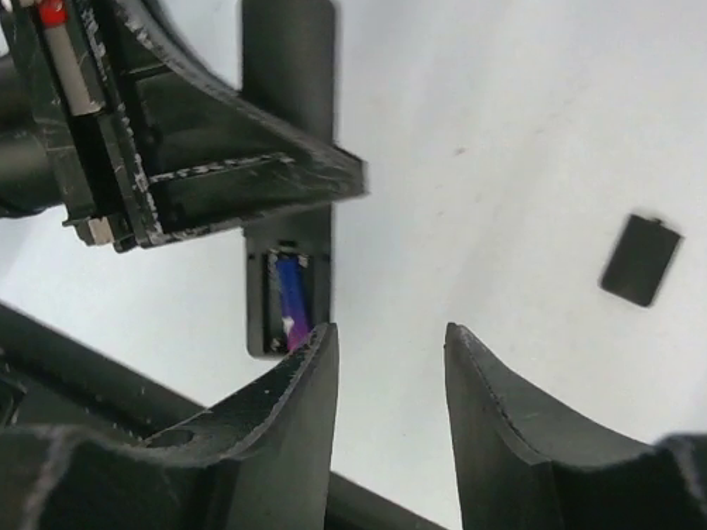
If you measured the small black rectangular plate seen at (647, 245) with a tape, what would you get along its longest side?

About 0.060m

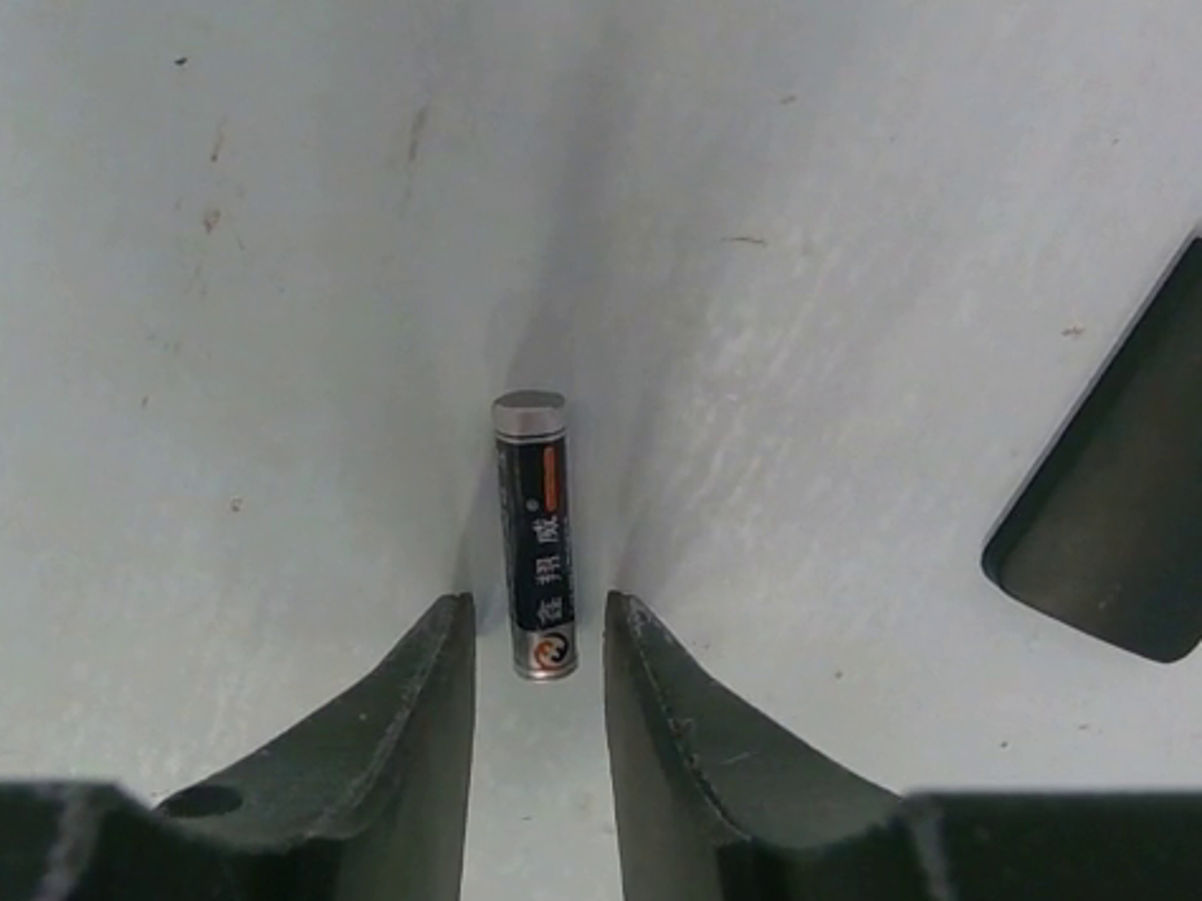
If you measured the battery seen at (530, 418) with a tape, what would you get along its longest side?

About 0.044m

